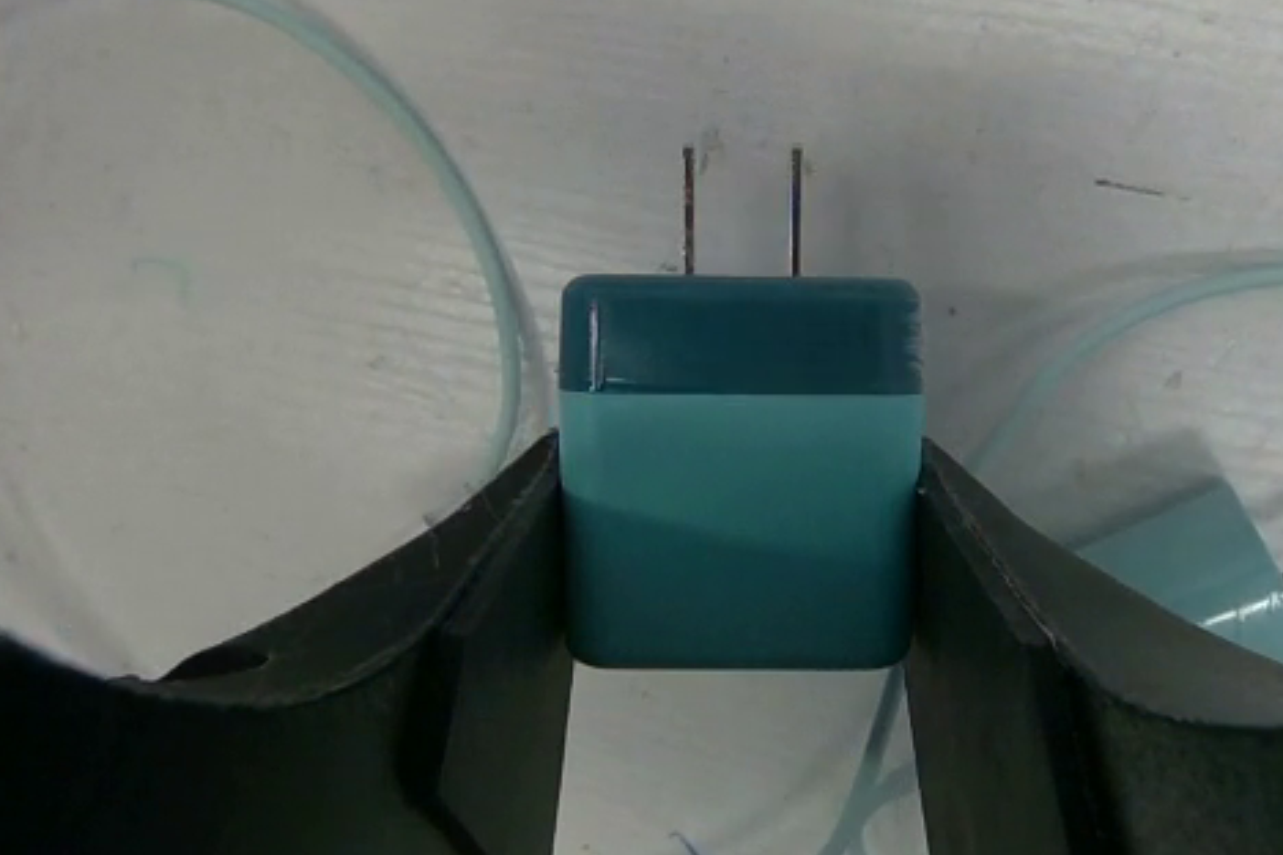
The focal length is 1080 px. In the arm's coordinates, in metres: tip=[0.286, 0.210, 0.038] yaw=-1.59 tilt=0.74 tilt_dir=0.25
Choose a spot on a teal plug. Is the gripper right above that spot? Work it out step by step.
Teal plug: at (736, 467)
Spot straight below the gripper: (741, 464)
Offset right in the picture ~ 0.005 m
Offset up in the picture ~ 0.007 m
Picture right, in the arm's axes = (cos(yaw), sin(yaw)) = (cos(-1.59), sin(-1.59)) = (-0.019, -1.000)
Picture up, in the arm's axes = (-sin(yaw), cos(yaw)) = (1.000, -0.019)
Move = offset right * picture right + offset up * picture up = 0.005 * (-0.019, -1.000) + 0.007 * (1.000, -0.019) = (0.007, -0.005) m
Target = tip + move = (0.286, 0.210) + (0.007, -0.005) = (0.293, 0.205) m
Length of the move = sqrt(0.007**2 + (-0.005)**2) = 0.009 m
Lined up (within 0.02 m)? 0.009 < 0.02, so yes
